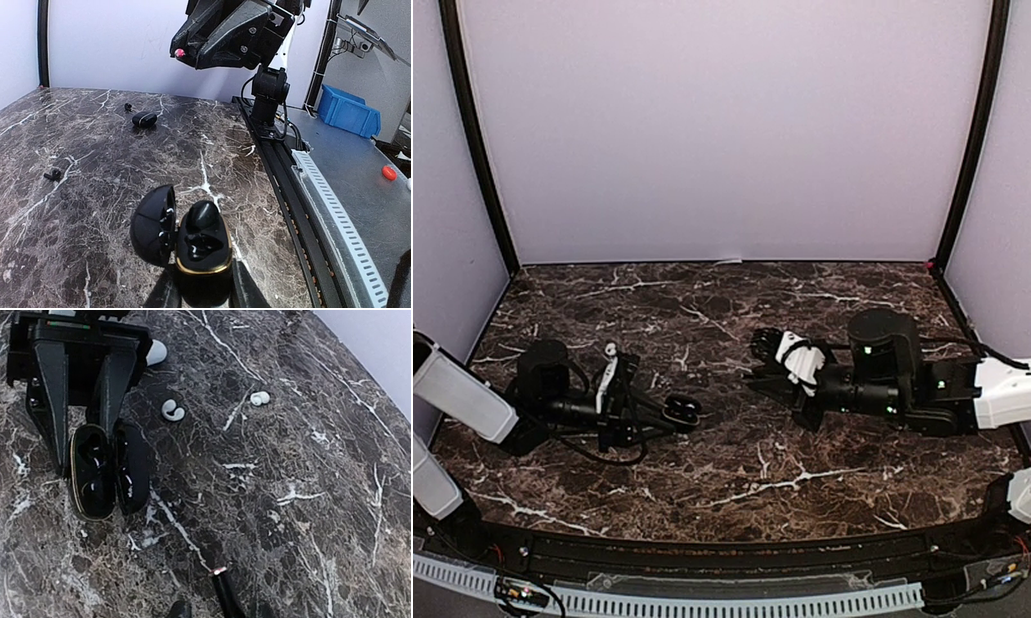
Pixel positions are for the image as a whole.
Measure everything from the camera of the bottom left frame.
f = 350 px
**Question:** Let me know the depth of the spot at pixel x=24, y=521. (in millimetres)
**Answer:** 285

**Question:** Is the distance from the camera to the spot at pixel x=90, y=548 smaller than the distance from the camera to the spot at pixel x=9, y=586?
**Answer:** No.

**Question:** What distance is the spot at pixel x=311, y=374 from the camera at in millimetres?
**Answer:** 559

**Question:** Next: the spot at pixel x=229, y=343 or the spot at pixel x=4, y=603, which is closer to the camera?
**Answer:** spot at pixel x=4, y=603

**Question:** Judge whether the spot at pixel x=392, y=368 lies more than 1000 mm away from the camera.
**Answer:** No.

